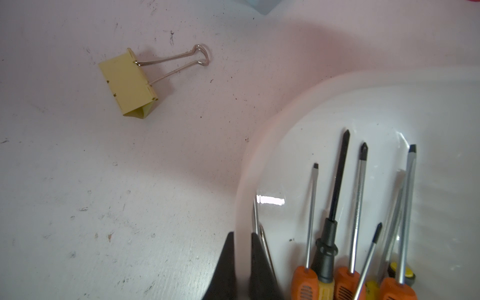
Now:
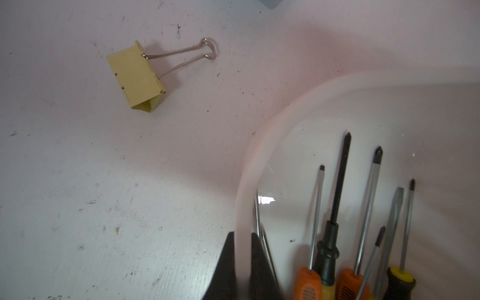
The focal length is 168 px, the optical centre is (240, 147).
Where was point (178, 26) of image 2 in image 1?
[172, 32]
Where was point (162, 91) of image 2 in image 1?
[154, 98]
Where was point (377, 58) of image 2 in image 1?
[370, 64]
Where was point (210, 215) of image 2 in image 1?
[203, 221]
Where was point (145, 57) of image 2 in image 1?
[138, 64]
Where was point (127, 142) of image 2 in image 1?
[119, 149]
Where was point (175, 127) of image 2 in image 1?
[168, 133]
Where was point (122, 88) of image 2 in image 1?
[114, 95]
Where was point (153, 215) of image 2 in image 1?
[145, 222]
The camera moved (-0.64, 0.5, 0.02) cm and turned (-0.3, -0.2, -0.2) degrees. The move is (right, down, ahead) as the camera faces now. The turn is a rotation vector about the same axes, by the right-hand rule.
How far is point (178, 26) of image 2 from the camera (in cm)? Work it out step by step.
Match in image 1: (172, 32)
Lens distortion: small, but non-square pixels can throw off triangulation
Estimated depth ≈ 18.1 cm
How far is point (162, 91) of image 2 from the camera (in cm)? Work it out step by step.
Match in image 1: (154, 98)
Lens distortion: small
Corrected for the turn = (154, 98) rotated by (0.3, 0.2, 0.2) degrees = (155, 97)
Shift in x = 155 − 162 = -7 px, too small to triangulate
Estimated depth ≈ 15.3 cm
